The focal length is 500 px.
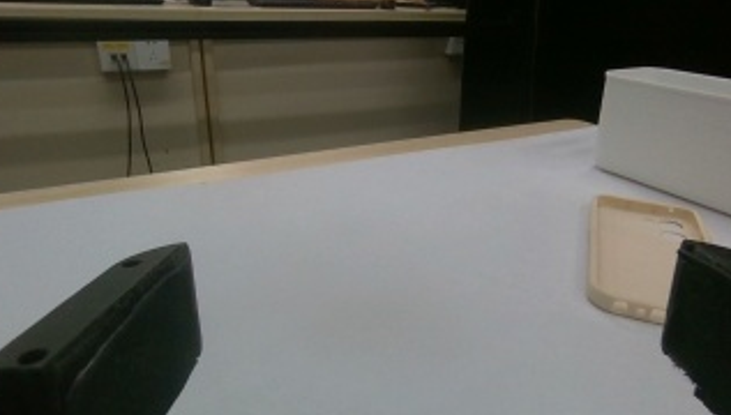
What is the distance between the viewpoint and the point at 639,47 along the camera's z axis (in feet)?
3.986

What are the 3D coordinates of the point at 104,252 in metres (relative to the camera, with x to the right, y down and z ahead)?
(-0.166, 0.029, 0.322)

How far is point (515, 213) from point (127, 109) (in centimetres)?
126.0

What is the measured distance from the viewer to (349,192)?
1.406 feet

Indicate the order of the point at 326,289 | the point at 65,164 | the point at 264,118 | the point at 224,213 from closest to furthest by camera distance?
the point at 326,289
the point at 224,213
the point at 65,164
the point at 264,118

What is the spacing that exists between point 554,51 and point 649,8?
0.311 m

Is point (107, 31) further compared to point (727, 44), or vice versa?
point (107, 31)

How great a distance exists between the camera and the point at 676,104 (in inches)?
16.55

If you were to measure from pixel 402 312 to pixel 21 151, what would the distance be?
4.436 feet

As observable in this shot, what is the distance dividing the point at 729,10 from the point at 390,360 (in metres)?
1.173

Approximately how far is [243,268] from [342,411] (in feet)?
0.426

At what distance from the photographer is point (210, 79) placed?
1.474 m

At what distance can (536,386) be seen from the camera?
227 millimetres

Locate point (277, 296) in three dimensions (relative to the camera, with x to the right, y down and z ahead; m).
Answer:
(-0.050, 0.051, 0.288)

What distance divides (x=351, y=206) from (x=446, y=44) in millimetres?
1597

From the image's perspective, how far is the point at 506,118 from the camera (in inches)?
63.07

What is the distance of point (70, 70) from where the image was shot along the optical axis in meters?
1.273

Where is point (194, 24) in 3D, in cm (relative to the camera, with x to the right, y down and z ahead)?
(-43.3, -46.5, 130.6)

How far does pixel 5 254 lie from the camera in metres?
0.315

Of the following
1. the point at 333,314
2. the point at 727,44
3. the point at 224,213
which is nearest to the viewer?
the point at 333,314

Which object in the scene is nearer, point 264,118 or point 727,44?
point 727,44

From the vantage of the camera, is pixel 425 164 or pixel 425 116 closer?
pixel 425 164

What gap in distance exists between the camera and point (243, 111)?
1.559 metres
